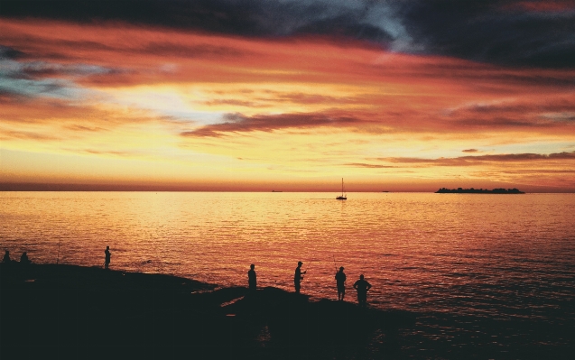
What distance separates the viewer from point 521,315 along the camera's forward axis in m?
25.5

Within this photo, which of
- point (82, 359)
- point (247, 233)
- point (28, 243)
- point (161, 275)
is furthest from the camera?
point (247, 233)

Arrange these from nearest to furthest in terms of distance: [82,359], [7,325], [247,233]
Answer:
[82,359] → [7,325] → [247,233]

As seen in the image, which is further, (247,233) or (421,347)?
(247,233)

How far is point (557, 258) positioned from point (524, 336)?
102 feet

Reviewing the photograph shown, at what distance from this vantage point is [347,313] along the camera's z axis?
22.3m

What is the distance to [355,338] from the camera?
2044cm

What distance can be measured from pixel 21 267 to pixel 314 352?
1113 inches

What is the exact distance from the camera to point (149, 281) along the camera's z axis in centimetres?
3091

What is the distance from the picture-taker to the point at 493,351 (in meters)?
19.7

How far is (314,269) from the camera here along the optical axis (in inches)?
1674

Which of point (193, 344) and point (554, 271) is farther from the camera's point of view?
point (554, 271)

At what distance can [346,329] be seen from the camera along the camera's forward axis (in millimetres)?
21203

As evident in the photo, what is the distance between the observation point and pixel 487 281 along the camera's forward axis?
35344 millimetres

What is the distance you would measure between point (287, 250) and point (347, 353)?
3775 cm

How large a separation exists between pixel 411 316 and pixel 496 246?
132 feet

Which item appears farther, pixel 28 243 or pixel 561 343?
pixel 28 243

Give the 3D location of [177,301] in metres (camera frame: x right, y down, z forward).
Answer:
(-6.87, 7.60, 24.06)

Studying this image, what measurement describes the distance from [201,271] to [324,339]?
77.4 ft

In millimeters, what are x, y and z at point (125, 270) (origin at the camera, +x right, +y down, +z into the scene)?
(-17434, 9686, 41375)

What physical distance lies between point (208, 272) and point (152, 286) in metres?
11.6

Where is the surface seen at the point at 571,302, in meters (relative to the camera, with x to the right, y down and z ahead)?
(20.83, 8.99, 28.25)

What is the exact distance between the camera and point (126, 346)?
16797mm
